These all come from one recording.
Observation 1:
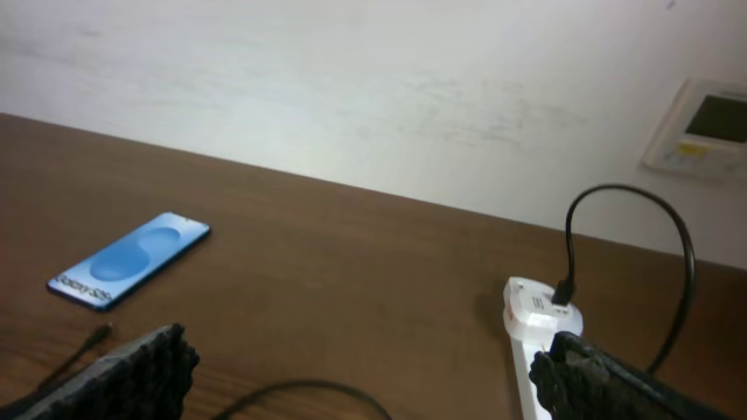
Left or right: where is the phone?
left

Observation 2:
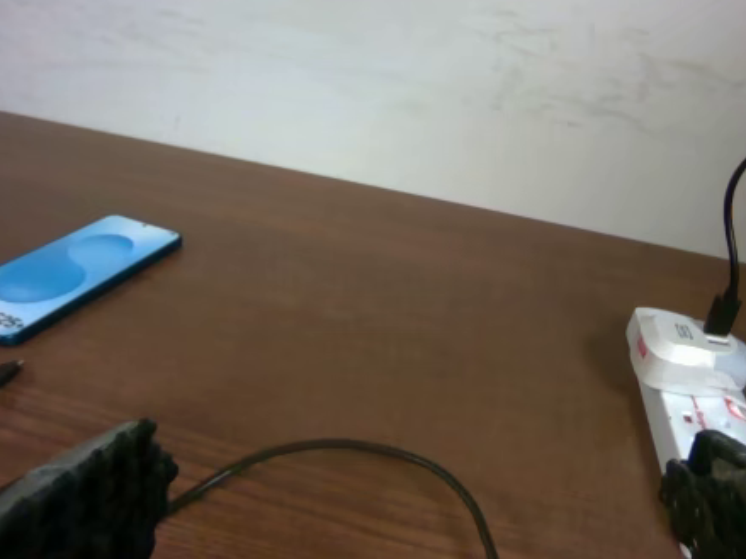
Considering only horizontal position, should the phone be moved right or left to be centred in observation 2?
right

